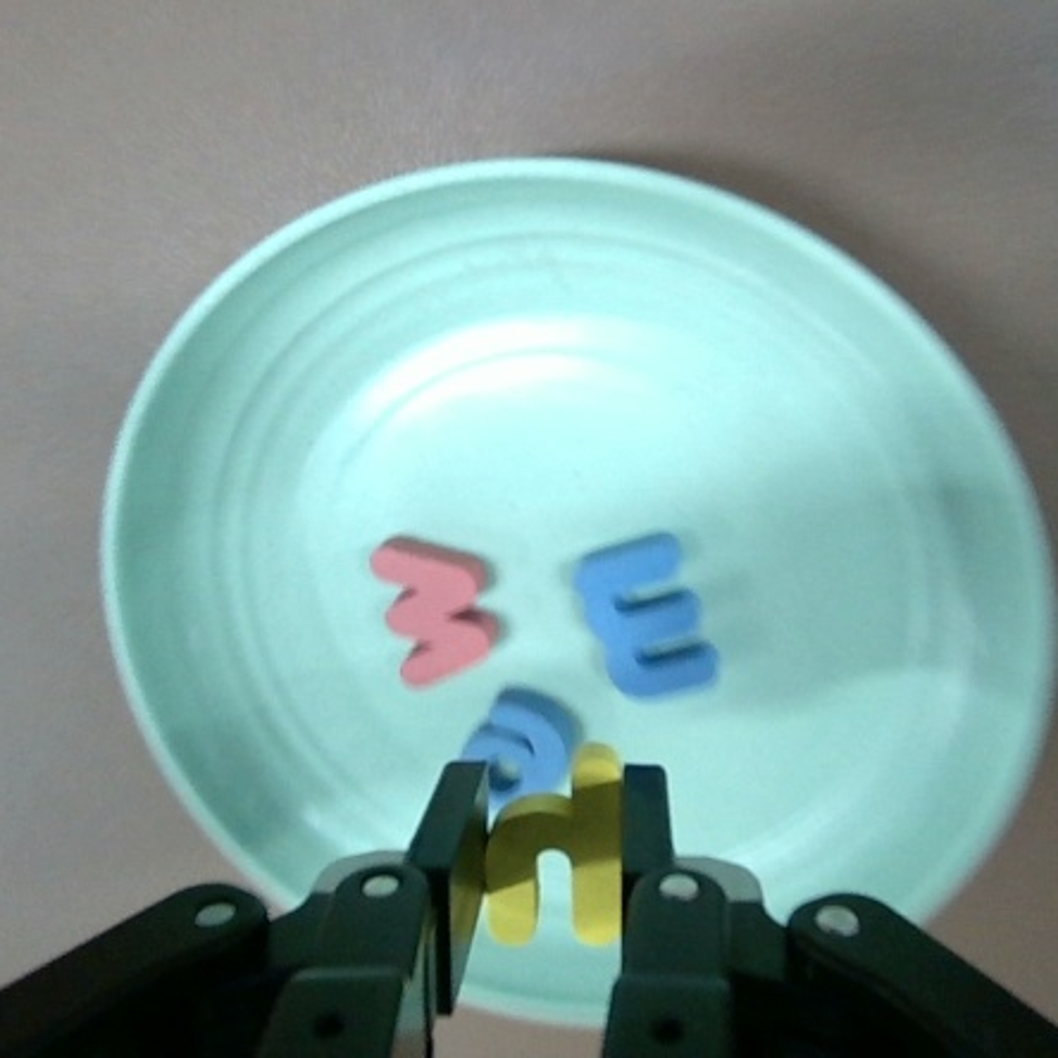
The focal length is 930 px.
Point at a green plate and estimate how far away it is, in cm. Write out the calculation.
Position in the image: (525, 365)
Opposite edges: (106, 522), (1044, 549)
Size in the image = sqrt((1044 - 106)**2 + (549 - 522)**2) = 938 px
Physical size ~ 19.1 cm
Distance = focal length * physical size / size in the image = 930 * 19.1 / 938 = 18.9 cm
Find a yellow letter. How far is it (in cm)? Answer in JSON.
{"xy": [580, 825], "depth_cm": 14.4}
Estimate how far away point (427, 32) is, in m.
0.183
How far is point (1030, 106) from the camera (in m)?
0.172
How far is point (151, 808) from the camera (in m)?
0.259
